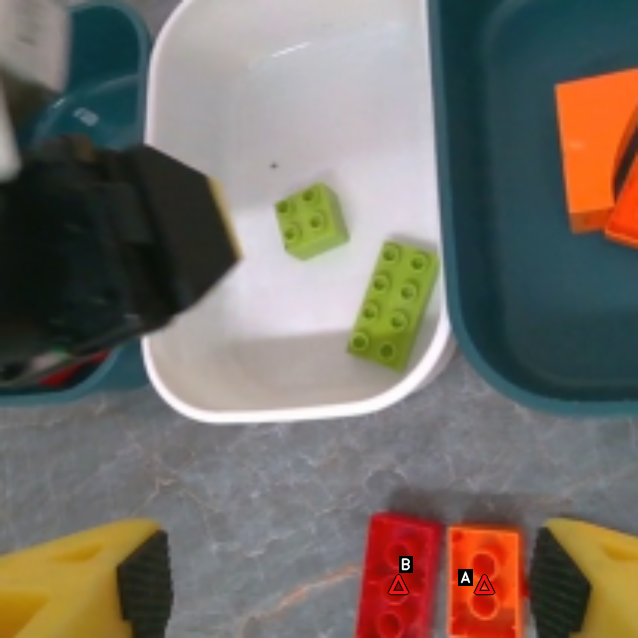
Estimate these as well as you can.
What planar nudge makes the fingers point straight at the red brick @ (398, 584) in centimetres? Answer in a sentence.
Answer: Shift 2.4 cm to the right and 17.8 cm down.
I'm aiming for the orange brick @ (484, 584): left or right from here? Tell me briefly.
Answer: Looks like right.
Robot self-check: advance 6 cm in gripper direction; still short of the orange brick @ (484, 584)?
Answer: Yep.
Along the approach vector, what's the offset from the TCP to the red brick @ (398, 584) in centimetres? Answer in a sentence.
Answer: That'd be 14.6 cm.
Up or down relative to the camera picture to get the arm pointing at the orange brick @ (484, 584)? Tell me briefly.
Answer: Down in the wrist-cam view.
